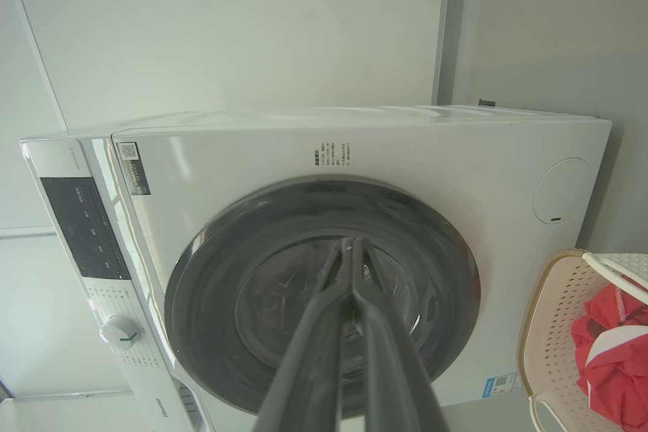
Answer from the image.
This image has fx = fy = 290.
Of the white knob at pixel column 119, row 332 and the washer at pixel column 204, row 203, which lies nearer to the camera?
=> The washer, by the look of it.
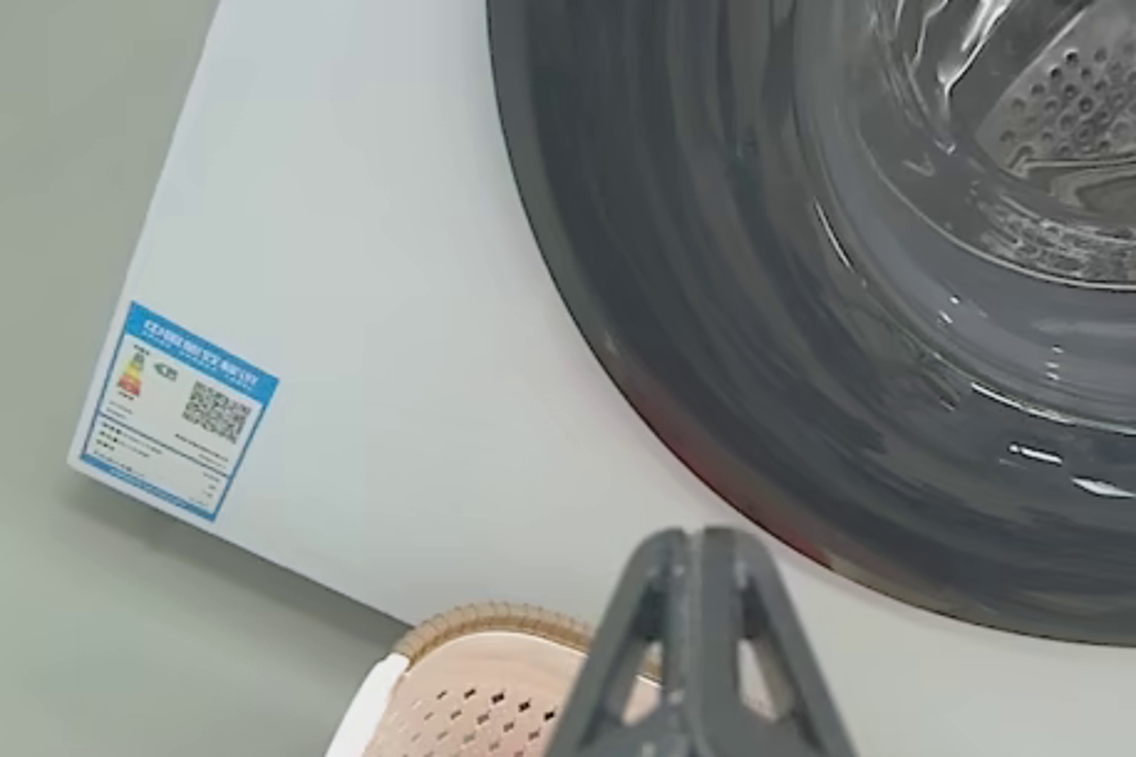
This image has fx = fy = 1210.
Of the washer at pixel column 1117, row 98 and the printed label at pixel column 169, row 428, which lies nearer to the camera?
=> The washer, by the look of it.
